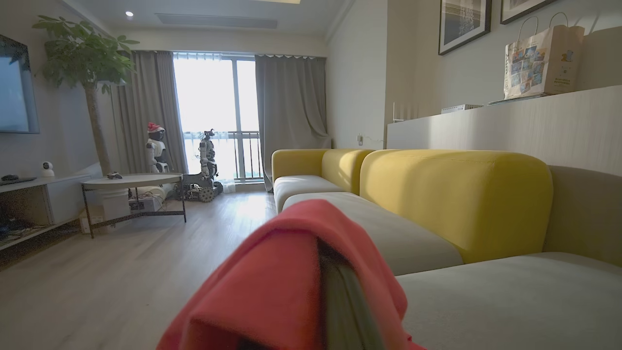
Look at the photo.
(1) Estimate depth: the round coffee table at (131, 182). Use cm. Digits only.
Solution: 196.4
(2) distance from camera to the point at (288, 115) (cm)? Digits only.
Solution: 362.6
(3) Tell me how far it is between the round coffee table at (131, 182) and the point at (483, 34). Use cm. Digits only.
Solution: 271.9
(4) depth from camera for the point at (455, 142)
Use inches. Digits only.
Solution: 49.5
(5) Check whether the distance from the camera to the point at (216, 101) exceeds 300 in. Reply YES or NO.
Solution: NO.
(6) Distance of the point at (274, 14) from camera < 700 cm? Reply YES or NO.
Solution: YES.
